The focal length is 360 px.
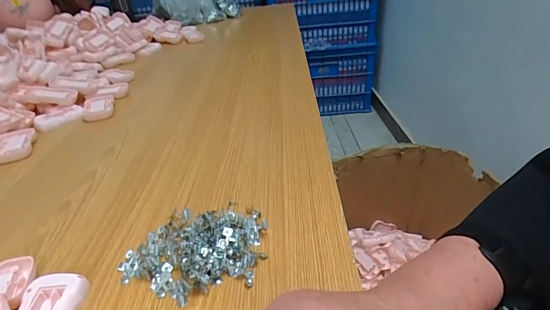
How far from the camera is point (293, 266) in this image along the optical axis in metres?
0.348

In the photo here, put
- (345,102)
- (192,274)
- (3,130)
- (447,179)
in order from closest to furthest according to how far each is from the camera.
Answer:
(192,274), (3,130), (447,179), (345,102)

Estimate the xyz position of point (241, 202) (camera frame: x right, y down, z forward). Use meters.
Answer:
(-0.040, 0.057, 0.434)

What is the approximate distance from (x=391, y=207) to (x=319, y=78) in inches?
40.73

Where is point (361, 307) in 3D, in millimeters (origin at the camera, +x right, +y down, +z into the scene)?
(47, 82, 196)

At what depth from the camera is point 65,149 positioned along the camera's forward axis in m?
0.584

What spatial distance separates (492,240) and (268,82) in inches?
23.37

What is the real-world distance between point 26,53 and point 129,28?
31.1 centimetres

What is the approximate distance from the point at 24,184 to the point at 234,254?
36.5 cm

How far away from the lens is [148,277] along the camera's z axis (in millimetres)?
342

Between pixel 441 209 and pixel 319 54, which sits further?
pixel 319 54

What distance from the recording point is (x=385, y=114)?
6.624 feet

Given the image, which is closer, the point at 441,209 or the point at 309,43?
the point at 441,209

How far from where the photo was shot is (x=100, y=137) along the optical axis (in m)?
0.614

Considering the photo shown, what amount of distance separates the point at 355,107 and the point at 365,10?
0.619 m

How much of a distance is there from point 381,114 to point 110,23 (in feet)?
4.752

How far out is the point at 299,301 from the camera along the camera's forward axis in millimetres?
196

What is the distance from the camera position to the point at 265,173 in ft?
1.636

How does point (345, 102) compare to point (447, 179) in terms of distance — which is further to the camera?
point (345, 102)

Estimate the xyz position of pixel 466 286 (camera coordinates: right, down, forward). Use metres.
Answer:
(0.120, 0.082, 0.230)

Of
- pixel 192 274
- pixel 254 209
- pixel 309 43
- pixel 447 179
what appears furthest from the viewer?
pixel 309 43

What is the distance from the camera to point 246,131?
2.003ft

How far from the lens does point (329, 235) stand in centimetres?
37.9
